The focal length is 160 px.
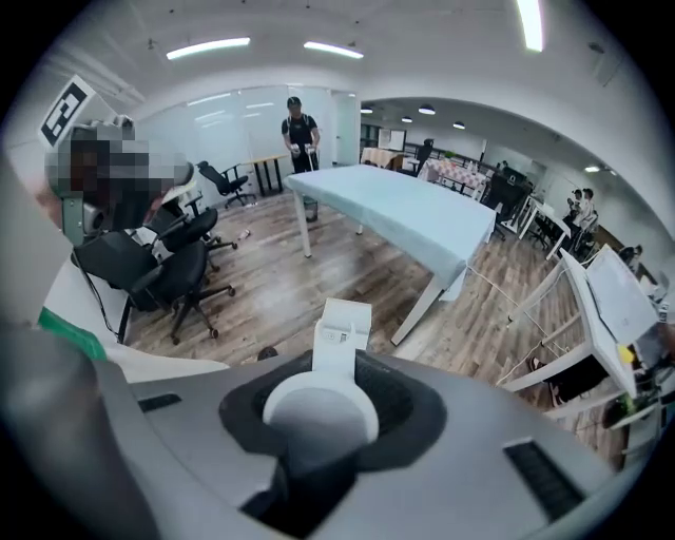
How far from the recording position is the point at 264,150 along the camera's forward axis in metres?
2.823

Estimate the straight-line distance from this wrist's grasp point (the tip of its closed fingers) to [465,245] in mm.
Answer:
568

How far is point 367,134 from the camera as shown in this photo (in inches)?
195.52

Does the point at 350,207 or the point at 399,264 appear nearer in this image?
the point at 350,207

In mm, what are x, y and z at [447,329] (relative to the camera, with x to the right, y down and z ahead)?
(810, 411, 987)

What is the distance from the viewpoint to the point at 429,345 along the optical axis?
36.30 inches

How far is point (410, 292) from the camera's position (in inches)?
48.30

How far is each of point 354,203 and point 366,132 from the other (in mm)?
6720

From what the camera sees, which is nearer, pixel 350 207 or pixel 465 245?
pixel 465 245

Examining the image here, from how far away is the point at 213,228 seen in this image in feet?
6.710

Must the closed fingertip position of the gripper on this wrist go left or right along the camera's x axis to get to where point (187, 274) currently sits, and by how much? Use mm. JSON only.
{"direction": "left", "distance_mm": 903}

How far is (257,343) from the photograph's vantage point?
95.1 centimetres

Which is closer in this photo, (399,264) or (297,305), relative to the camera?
(297,305)

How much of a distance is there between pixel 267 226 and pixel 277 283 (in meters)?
1.072

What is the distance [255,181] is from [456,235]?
383.4 centimetres

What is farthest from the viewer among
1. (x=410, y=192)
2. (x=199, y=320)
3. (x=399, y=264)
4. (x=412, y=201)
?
(x=399, y=264)

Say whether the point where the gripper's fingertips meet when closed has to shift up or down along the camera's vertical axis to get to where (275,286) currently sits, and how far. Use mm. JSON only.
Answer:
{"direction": "down", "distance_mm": 58}

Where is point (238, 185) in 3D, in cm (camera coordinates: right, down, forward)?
(-180.6, -163.8, 247.5)

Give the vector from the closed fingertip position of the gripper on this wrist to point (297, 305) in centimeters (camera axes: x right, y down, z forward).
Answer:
(-27.9, 18.8, 105.6)

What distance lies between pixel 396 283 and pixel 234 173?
3.594 meters

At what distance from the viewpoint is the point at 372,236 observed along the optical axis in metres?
1.775

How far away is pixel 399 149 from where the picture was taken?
253.0 cm

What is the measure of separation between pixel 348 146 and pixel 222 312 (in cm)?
514.0

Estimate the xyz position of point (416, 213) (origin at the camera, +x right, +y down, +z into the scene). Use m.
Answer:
(0.323, -0.241, 0.584)

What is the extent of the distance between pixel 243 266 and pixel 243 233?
580mm

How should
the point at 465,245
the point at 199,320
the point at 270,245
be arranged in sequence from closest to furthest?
the point at 465,245 < the point at 199,320 < the point at 270,245

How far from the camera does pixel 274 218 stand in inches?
83.59
